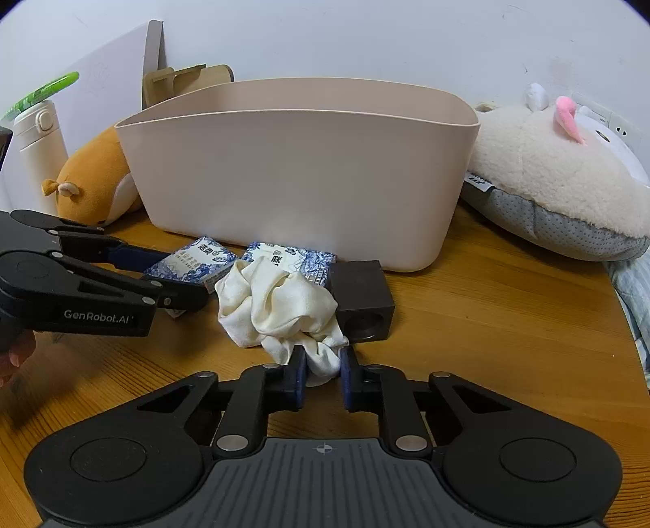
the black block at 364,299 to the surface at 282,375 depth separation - 6.4 cm
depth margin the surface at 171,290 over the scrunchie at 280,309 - 2.9 cm
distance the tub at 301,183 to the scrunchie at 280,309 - 8.5 cm
